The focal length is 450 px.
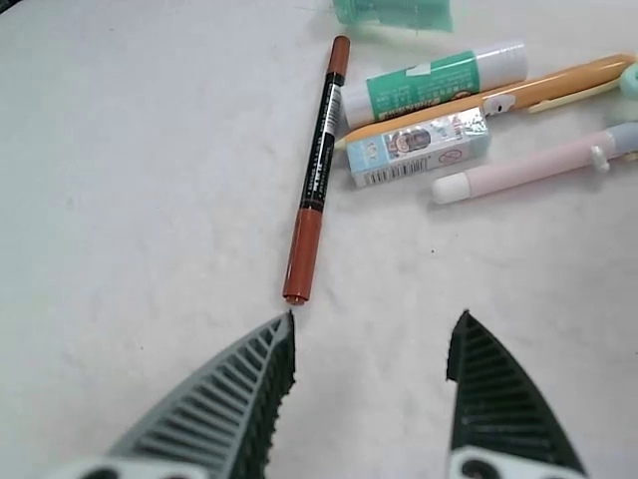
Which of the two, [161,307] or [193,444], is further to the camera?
[161,307]

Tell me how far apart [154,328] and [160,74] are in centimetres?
15.6

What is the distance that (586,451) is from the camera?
15.5 centimetres

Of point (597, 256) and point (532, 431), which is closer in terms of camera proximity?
point (532, 431)

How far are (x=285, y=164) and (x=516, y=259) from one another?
0.12 meters

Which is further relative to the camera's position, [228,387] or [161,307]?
[161,307]

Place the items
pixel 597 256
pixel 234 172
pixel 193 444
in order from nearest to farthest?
1. pixel 193 444
2. pixel 597 256
3. pixel 234 172

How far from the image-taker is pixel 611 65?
19.1 cm

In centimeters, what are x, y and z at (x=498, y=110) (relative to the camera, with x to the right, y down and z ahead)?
(7.9, -5.8, 20.2)

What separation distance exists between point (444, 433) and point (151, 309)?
14.2cm

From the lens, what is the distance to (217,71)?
0.26 meters

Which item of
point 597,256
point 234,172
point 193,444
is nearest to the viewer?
point 193,444

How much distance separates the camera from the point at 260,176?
0.23 meters

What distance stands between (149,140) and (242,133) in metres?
0.06

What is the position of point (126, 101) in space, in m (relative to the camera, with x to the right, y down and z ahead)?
(-0.117, -0.084, 0.272)

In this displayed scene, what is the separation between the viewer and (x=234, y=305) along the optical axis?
206 millimetres

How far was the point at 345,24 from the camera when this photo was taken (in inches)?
9.84

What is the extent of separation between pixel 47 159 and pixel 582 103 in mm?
289

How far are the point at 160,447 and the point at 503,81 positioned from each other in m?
0.19

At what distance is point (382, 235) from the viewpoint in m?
0.20

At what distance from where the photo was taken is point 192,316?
0.21 m

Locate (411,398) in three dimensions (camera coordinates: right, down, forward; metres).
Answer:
(0.035, 0.061, 0.174)

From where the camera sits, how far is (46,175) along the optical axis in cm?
26.7
